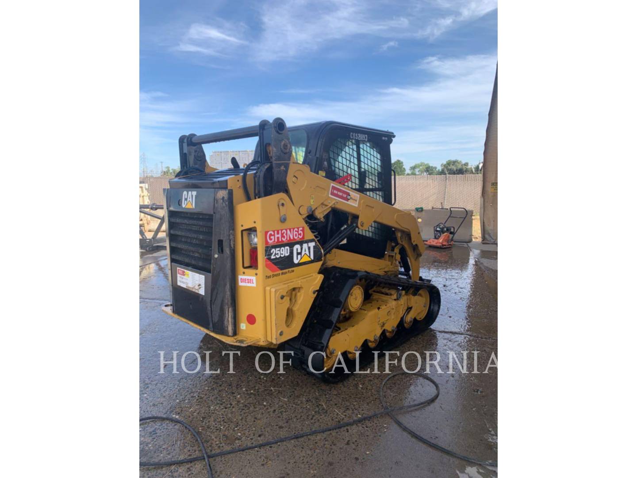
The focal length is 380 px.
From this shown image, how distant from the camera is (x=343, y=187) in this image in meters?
3.93

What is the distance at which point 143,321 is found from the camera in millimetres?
5383

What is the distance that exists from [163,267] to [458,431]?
24.4 ft

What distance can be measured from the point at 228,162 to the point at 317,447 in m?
5.15

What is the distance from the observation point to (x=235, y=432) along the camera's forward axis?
3.02 meters

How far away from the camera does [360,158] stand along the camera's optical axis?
4719mm

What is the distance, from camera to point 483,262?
9.48m

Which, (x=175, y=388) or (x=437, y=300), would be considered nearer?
(x=175, y=388)

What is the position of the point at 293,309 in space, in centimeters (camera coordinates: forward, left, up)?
(338, 22, -62)

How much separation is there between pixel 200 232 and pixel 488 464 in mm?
2905

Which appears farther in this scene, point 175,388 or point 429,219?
point 429,219

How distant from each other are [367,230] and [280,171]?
1827mm

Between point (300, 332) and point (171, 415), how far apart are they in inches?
51.2

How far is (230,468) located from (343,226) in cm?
254

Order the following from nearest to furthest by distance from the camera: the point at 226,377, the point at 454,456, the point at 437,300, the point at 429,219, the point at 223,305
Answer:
the point at 454,456 → the point at 223,305 → the point at 226,377 → the point at 437,300 → the point at 429,219

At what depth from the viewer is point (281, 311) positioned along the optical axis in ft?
10.6

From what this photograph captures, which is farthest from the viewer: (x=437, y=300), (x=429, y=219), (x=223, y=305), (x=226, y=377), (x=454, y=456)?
(x=429, y=219)

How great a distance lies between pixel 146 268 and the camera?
872cm

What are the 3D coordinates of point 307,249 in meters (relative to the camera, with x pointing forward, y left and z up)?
(3.51, 0.10, -0.10)

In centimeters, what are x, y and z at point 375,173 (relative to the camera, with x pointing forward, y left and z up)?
(498, -74, 85)

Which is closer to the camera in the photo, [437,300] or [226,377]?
[226,377]

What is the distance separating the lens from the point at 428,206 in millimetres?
20875

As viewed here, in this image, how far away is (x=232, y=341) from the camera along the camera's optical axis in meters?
3.31
